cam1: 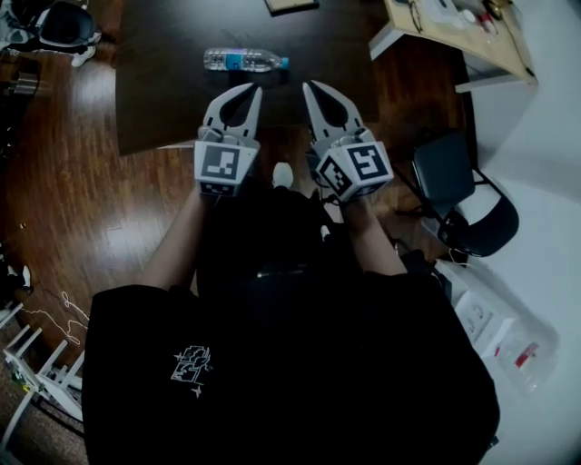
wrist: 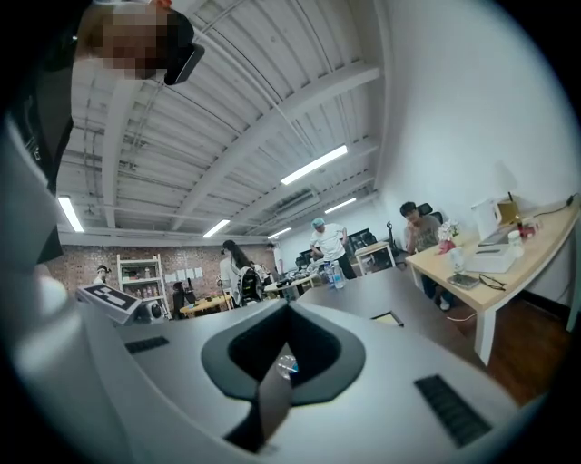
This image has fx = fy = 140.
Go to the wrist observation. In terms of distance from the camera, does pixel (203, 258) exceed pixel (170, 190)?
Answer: Yes.
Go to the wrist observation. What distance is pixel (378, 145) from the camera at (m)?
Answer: 2.45 m.
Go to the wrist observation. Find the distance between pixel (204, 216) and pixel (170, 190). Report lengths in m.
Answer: 1.48 m.
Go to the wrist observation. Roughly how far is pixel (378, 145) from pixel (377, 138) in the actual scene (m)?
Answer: 0.15 m.
